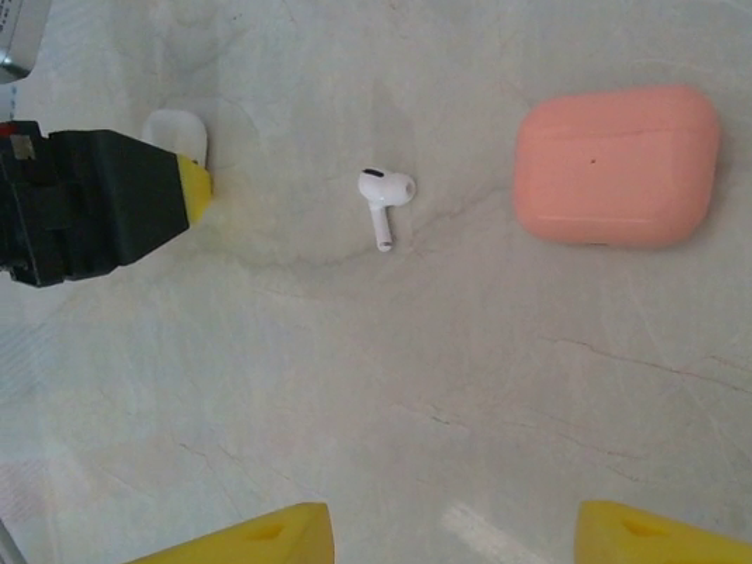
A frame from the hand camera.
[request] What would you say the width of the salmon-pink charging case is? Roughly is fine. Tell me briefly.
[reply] 6 centimetres or so.
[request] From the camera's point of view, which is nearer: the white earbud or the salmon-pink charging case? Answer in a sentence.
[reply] That's the salmon-pink charging case.
